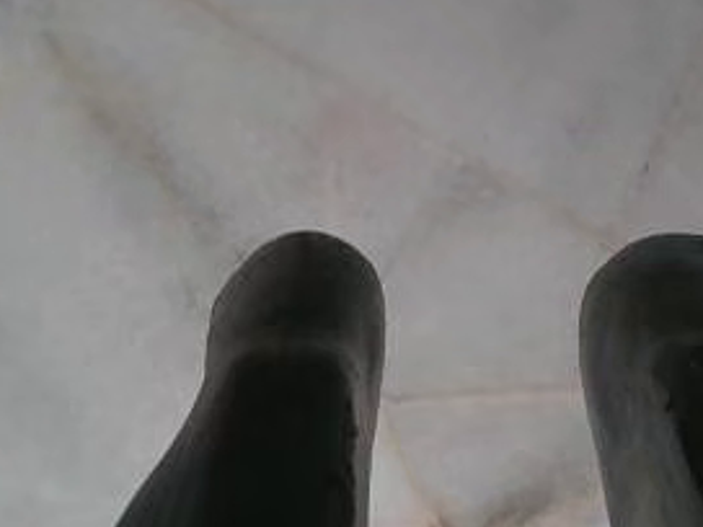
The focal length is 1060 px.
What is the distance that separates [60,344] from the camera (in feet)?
2.336

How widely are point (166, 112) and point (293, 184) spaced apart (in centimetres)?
9.7

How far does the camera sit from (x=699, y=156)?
61.1cm

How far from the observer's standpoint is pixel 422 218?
651 mm

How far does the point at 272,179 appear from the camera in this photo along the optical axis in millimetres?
672

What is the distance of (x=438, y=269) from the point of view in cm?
65.1

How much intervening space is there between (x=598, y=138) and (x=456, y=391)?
0.177 metres

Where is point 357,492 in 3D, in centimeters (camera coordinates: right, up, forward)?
(0.1, -2.0, 9.1)

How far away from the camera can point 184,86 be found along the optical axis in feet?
2.238

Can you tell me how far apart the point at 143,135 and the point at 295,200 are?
110 mm

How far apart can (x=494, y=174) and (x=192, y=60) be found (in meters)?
0.207

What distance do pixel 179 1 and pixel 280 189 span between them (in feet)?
0.454

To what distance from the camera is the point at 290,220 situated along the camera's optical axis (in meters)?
0.671

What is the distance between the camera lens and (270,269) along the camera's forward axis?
105mm

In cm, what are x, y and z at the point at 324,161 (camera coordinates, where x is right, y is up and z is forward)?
(-1.7, 6.4, 66.4)

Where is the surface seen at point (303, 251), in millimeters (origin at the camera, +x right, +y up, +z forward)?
(-5, 1, 104)

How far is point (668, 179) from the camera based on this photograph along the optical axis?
0.615m
